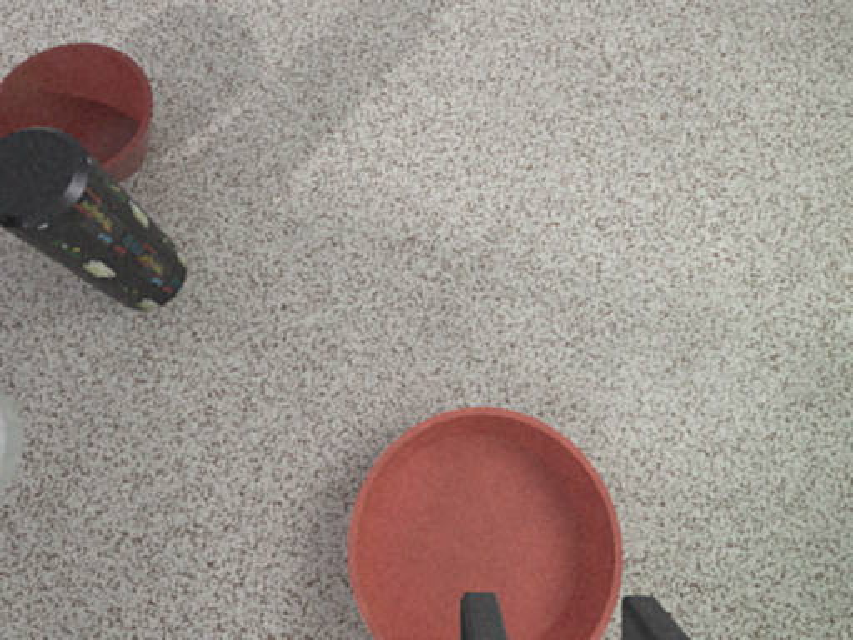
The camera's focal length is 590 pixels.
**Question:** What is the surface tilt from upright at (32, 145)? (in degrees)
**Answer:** 90 degrees.

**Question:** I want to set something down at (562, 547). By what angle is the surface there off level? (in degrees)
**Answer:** 0 degrees.

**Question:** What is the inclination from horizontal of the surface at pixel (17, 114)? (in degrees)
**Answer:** 64 degrees.

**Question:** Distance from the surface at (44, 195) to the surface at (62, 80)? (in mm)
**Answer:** 192 millimetres.

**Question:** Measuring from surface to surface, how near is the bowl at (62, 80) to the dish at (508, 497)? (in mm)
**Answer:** 246 millimetres.

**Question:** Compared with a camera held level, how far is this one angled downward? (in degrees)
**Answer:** 74 degrees.

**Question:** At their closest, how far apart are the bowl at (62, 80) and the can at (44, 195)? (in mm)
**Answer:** 27 millimetres.

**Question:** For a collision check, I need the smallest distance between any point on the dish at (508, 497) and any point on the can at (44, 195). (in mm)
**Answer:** 175 millimetres.

